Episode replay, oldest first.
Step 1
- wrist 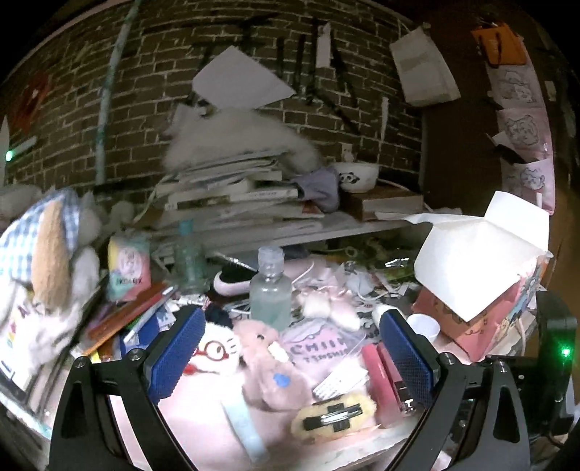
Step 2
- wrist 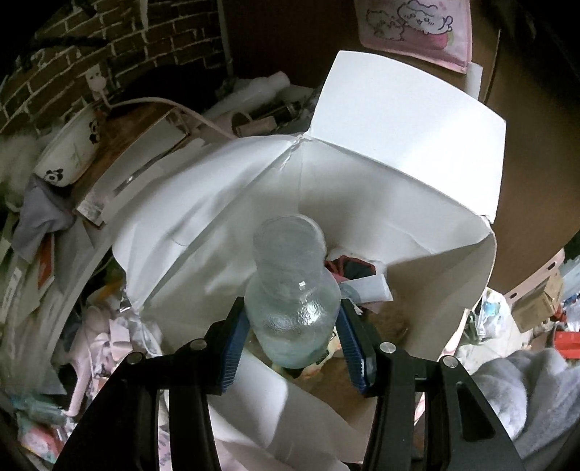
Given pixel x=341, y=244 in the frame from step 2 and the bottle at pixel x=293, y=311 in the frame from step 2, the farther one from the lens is pixel x=341, y=244 in the frame from step 2.
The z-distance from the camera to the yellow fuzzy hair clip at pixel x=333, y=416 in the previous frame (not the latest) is 13.1cm.
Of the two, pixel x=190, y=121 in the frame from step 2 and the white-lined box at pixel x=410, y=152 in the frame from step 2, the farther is pixel x=190, y=121 in the frame from step 2.
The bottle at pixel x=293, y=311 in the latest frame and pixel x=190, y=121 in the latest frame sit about 23.7cm from each other.
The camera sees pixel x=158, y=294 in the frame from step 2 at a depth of 9.9cm.
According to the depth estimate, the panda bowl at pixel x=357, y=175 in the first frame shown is 41.7cm from the camera.
